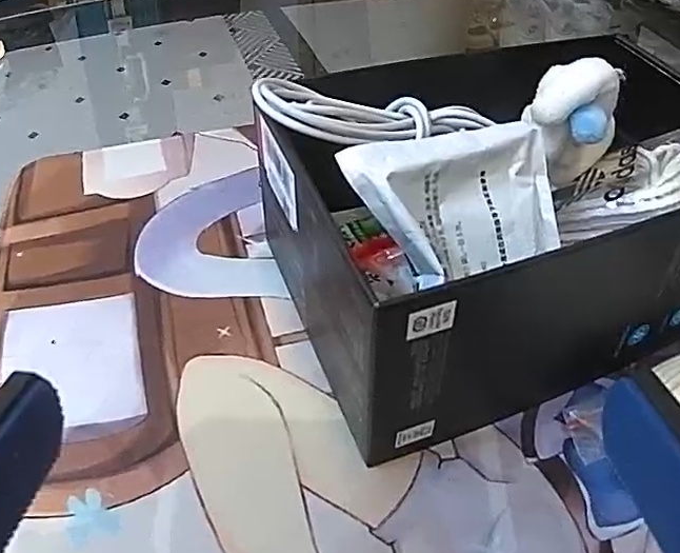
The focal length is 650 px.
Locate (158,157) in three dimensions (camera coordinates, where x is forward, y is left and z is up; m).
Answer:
(0.326, 0.096, 0.061)

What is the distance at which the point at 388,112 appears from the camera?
224 mm

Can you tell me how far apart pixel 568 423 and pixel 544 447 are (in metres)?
0.013

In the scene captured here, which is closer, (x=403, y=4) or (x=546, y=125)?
(x=546, y=125)

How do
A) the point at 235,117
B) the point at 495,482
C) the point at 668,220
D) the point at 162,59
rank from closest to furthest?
the point at 668,220 → the point at 495,482 → the point at 235,117 → the point at 162,59

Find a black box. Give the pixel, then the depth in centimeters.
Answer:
(560, 321), 18.1 centimeters

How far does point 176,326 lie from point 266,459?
0.069 metres

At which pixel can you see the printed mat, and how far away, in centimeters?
(150, 437), 20.5 centimeters

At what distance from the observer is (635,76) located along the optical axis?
10.26 inches

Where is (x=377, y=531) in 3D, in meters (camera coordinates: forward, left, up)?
(0.182, -0.011, -0.076)

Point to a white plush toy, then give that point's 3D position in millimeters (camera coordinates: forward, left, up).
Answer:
[581, 111], at (209, -85, 56)

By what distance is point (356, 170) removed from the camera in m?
0.180

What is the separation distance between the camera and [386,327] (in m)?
0.153

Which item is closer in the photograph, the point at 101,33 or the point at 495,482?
the point at 495,482

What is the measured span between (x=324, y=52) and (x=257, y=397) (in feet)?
0.974

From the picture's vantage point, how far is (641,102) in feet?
0.857

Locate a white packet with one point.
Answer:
[465,205]

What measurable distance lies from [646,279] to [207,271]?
0.554 ft

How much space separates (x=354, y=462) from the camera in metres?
0.200

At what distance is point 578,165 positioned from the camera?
0.736 feet

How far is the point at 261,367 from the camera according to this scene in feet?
0.749
